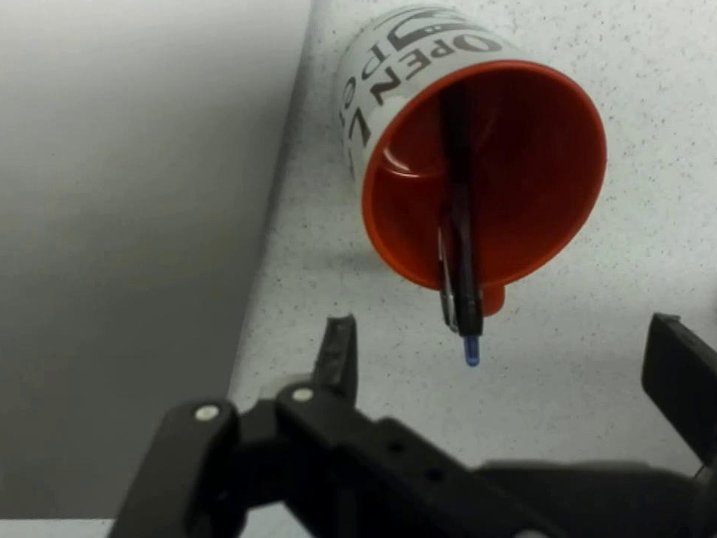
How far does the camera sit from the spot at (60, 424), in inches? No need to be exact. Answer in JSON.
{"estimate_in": 13}

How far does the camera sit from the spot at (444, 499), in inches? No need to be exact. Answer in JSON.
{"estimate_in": 3}

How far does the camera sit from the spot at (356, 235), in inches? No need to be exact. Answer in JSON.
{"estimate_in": 12}

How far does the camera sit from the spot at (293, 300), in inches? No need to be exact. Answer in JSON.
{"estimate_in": 12}

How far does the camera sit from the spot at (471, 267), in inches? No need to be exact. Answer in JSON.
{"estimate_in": 8}

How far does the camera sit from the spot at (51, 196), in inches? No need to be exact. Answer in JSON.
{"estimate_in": 10}

